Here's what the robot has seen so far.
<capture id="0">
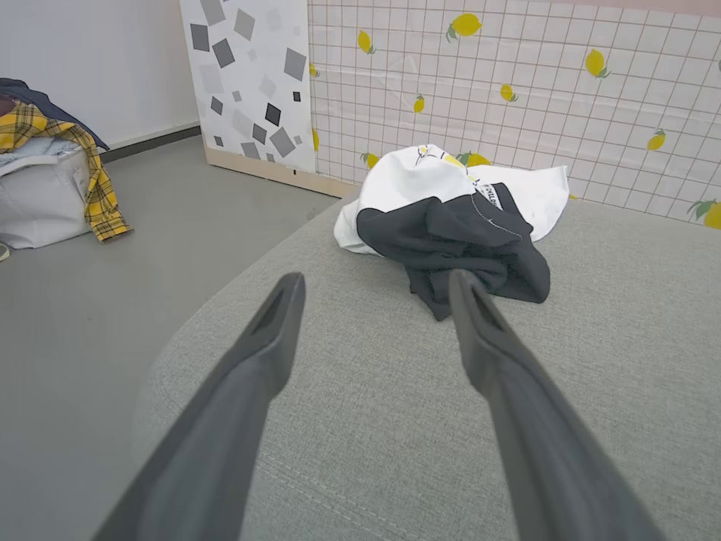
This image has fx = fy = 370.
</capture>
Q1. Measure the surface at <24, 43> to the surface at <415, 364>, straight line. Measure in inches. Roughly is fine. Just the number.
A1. 66

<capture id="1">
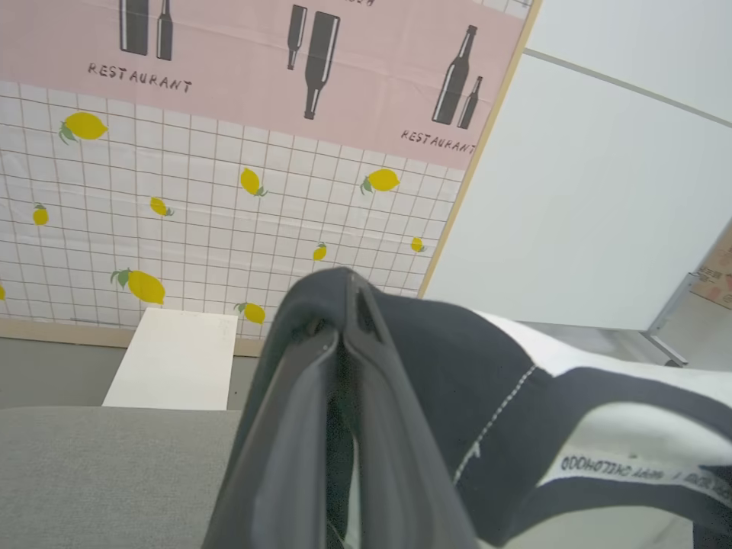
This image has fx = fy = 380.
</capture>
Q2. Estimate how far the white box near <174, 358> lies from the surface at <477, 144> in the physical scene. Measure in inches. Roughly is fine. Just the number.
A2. 31

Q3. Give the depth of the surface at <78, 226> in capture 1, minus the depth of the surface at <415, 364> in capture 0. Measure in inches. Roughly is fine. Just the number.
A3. 16

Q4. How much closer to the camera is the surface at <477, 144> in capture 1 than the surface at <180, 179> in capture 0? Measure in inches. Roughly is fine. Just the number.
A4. 24

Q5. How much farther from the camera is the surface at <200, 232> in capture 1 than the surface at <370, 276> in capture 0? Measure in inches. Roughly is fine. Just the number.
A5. 16

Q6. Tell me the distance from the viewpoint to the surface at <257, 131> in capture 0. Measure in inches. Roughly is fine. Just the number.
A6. 51

